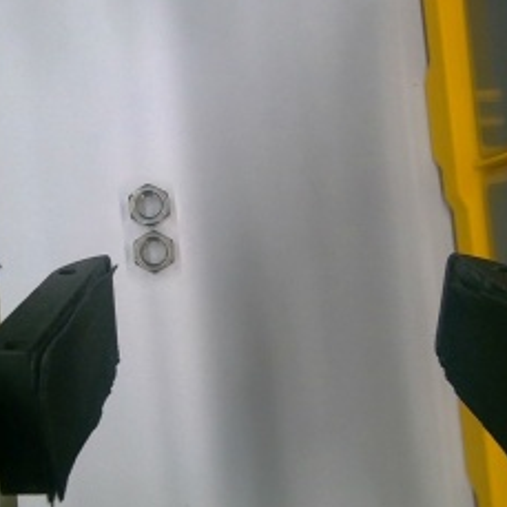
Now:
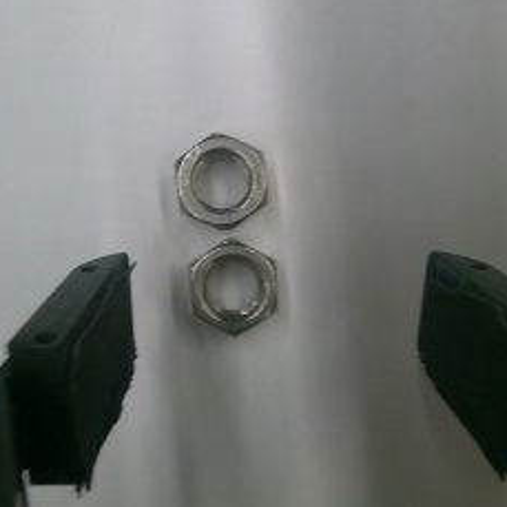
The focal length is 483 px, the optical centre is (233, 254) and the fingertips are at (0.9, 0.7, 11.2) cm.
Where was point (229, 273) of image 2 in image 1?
[151, 244]
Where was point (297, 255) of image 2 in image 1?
[184, 238]
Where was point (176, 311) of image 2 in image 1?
[128, 264]
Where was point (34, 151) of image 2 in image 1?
[61, 188]
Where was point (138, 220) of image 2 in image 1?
[110, 221]
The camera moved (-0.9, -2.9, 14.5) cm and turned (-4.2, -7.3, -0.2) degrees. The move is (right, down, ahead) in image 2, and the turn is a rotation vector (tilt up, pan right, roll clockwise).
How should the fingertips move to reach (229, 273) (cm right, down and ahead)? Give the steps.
In image 1: (151, 244)
Lens distortion: small
With the camera's turn undone = (151, 244) rotated by (4.2, 7.3, 0.2) degrees = (213, 209)
Shift in y = 209 - 273 = -64 px
Pixels from centre = 209 - 254 = -45 px
Depth = (focal length * move down - pixels from centre * move ahead) / shift = (483 * (-2.9) - (-45) * 14.5) / (-64) = (-1400.7 - (-652.5)) / (-64) = -748.2 / (-64) = 11.7 cm
Right of the camera = (x - centre x) * depth / focal length = (229 - 233) * 11.7 / 483 = -0.1 cm
Down from the camera = (y - centre y) * depth / focal length = (273 - 254) * 11.7 / 483 = 0.5 cm
Offset = (right, down, depth) - fingertips = (-0.1, 0.5, 11.7) - (0.9, 0.7, 11.2) = (-1.0, -0.2, 0.5) cm
Would closing now pinch that exact spot? maybe
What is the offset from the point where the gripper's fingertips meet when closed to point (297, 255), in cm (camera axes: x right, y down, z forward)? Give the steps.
In image 1: (184, 238)
Lens distortion: small
With the camera's turn undone = (184, 238) rotated by (4.2, 7.3, 0.2) degrees = (246, 202)
Shift in y = 202 - 255 = -53 px
Pixels from centre = 202 - 254 = -52 px
Depth = (focal length * move down - pixels from centre * move ahead) / shift = (483 * (-2.9) - (-52) * 14.5) / (-53) = (-1400.7 - (-754)) / (-53) = -646.7 / (-53) = 12.2 cm
Right of the camera = (x - centre x) * depth / focal length = (297 - 233) * 12.2 / 483 = 1.6 cm
Down from the camera = (y - centre y) * depth / focal length = (255 - 254) * 12.2 / 483 = 0.0 cm
Offset = (right, down, depth) - fingertips = (1.6, 0.0, 12.2) - (0.9, 0.7, 11.2) = (0.7, -0.7, 1.0) cm
Would closing now pinch that exact spot? maybe
